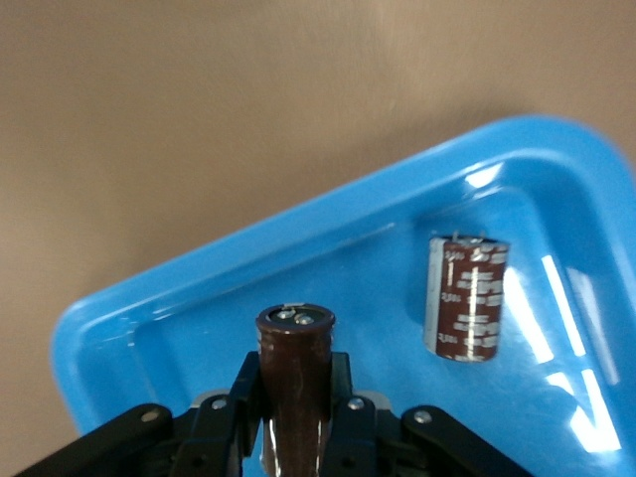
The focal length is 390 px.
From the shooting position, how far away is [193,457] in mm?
87

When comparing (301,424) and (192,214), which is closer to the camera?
(301,424)

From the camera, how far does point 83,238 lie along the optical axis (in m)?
0.21

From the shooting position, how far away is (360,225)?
157 mm

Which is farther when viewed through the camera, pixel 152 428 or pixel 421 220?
pixel 421 220

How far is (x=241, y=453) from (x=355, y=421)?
3.9cm

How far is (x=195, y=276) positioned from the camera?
0.17m

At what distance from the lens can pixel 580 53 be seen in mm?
151

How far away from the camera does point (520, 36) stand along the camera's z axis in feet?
0.51

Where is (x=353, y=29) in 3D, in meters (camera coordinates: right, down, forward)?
(0.014, -0.094, 0.168)

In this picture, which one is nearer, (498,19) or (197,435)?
(197,435)

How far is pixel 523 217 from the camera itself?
0.16 meters

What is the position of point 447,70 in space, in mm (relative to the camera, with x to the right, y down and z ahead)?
(54, -73, 162)

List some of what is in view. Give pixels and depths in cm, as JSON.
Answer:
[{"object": "upright brown capacitor", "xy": [295, 343], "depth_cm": 12.8}]

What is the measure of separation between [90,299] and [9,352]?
0.11m

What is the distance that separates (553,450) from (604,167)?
129 millimetres

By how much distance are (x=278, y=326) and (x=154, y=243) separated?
0.11 meters

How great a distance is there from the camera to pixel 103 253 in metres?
0.21
